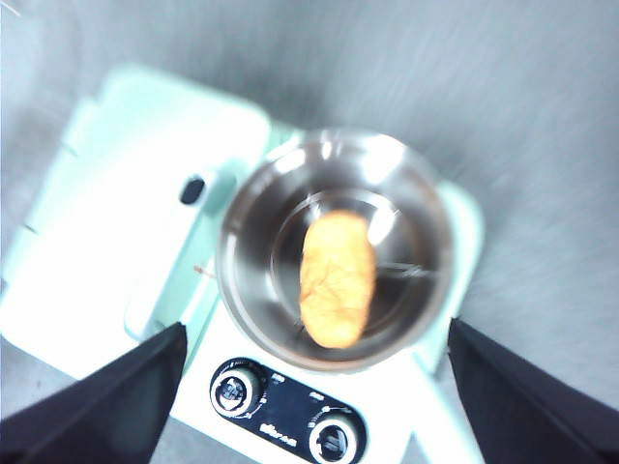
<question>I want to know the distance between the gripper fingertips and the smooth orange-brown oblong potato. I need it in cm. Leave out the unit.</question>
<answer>15</answer>
